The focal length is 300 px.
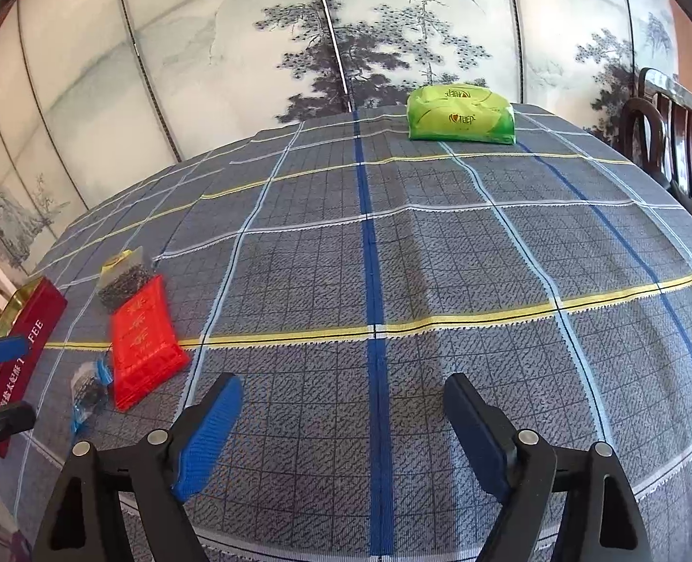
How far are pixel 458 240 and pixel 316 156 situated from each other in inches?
9.52

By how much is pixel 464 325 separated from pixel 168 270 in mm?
247

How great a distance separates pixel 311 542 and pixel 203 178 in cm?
47.8

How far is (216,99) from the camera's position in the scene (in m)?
0.61

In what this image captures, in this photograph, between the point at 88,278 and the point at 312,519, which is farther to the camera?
the point at 88,278

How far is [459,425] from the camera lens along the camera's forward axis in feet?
0.29

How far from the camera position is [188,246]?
26.1cm

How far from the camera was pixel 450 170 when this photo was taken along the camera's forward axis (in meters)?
0.27

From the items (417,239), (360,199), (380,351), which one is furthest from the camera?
(360,199)

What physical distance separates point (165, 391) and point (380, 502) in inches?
5.31

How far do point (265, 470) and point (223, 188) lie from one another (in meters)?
0.34

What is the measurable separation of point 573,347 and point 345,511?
0.438ft

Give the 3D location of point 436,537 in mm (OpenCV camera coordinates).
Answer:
(35, 95, 76)

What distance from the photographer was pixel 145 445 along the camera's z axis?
0.192 feet

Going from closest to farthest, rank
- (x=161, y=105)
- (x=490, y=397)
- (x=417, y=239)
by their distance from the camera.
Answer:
1. (x=490, y=397)
2. (x=417, y=239)
3. (x=161, y=105)

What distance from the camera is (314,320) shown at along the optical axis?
0.16 m

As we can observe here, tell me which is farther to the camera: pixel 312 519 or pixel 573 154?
pixel 573 154

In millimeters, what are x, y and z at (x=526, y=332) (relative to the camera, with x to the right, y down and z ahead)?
(93, 25, 131)

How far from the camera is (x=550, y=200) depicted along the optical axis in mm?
209

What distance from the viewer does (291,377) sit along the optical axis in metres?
0.14

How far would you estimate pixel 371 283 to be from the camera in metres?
0.18

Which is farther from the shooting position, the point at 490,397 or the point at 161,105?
the point at 161,105

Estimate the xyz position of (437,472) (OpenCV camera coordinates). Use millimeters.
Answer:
(37, 75, 95)
